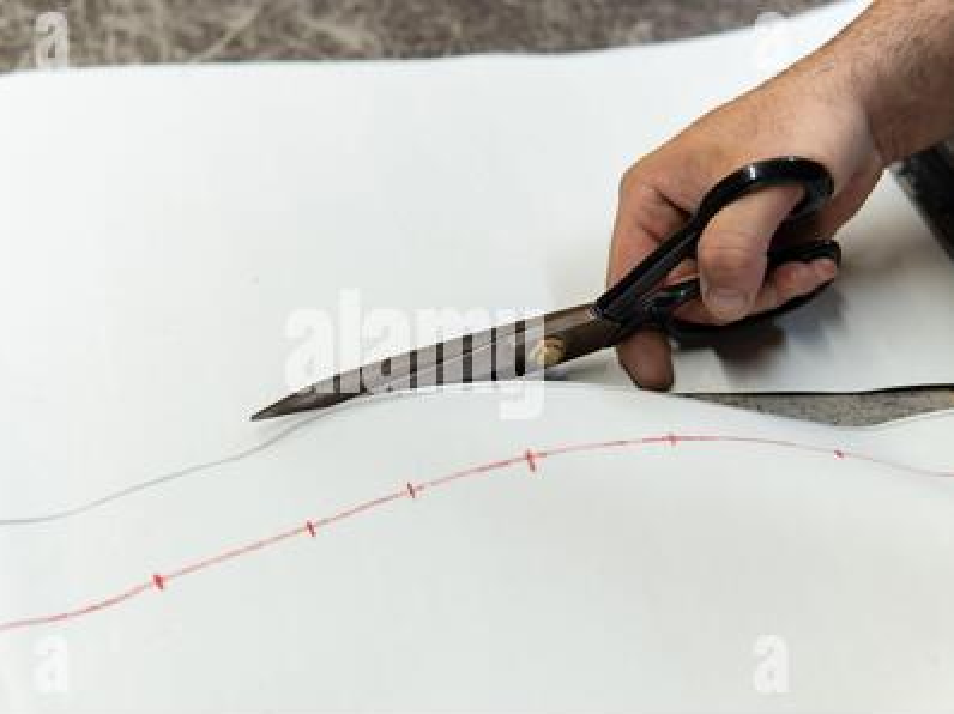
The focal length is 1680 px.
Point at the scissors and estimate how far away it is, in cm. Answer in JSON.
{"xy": [602, 315], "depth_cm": 68.8}
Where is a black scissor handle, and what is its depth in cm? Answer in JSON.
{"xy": [684, 243], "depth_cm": 68.4}
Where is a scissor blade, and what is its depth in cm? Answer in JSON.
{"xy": [463, 358], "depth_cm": 68.2}
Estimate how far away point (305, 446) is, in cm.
66.5
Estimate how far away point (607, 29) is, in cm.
88.8
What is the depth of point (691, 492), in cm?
64.5
